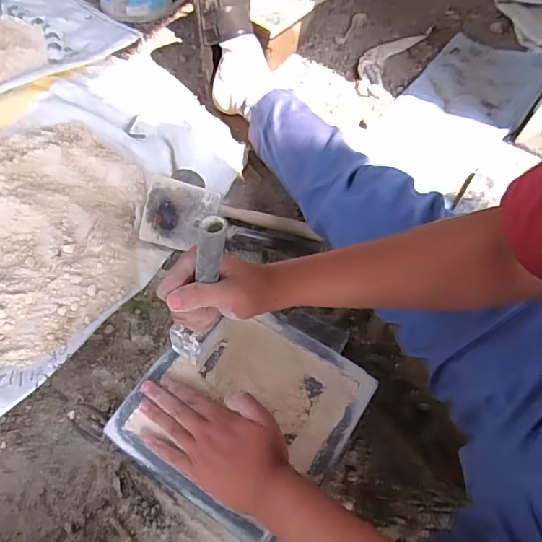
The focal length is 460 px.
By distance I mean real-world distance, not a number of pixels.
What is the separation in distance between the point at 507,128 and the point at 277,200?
19.65 inches

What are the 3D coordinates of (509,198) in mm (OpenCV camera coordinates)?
(205, -60, 432)

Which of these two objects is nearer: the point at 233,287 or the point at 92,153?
the point at 233,287

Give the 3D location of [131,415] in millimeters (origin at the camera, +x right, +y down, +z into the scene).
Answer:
(-168, 174, 517)

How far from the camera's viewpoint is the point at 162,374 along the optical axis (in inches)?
21.49

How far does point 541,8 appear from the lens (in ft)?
4.21

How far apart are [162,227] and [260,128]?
281 mm

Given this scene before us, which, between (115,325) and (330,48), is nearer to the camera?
(115,325)

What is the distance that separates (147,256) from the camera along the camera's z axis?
77.1 cm

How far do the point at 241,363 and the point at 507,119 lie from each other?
0.84 m

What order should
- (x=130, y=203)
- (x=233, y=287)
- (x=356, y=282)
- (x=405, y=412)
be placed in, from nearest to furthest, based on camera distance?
(x=233, y=287) → (x=356, y=282) → (x=405, y=412) → (x=130, y=203)

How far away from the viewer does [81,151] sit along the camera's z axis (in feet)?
2.81

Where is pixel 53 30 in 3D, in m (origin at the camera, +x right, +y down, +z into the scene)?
(-0.508, -0.546, 1.057)

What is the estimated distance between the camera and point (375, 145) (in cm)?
100.2

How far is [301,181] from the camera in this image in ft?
2.47

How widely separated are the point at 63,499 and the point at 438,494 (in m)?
0.50

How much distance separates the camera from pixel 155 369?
54.5 centimetres

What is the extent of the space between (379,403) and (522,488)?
0.970ft

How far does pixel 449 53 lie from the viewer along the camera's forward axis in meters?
1.18

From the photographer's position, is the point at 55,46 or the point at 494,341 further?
the point at 55,46

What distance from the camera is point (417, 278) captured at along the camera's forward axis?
1.475ft

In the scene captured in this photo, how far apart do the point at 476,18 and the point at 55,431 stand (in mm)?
1371

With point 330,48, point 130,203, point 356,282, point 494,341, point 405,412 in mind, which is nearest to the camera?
point 356,282
